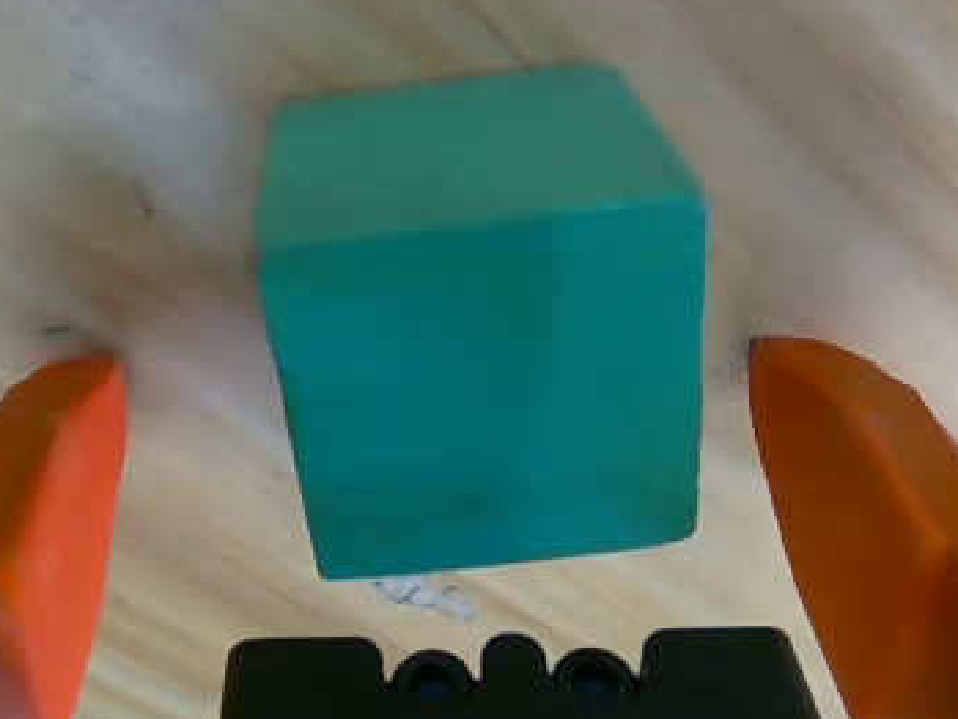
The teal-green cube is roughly 39 mm across.
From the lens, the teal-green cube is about 96 mm away.
